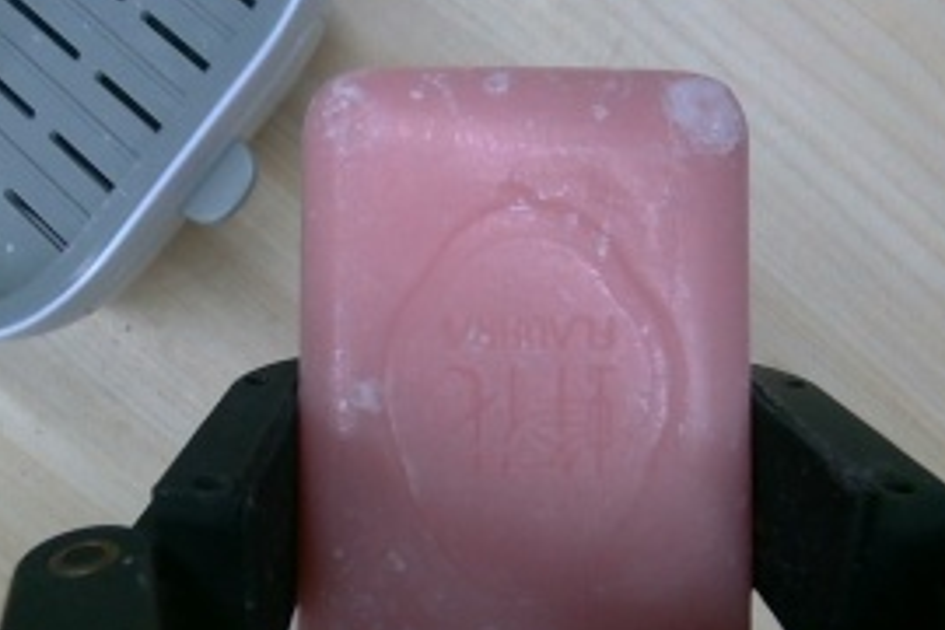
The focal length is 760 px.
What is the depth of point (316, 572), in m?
0.09
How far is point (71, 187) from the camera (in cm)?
16.6
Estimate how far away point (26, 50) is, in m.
0.17
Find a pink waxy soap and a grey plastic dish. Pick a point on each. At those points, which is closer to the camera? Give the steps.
Pink waxy soap: pixel (526, 351), depth ≈ 8.3 cm
Grey plastic dish: pixel (47, 82), depth ≈ 16.7 cm
Compare the depths: 8.3 < 16.7
Answer: pink waxy soap
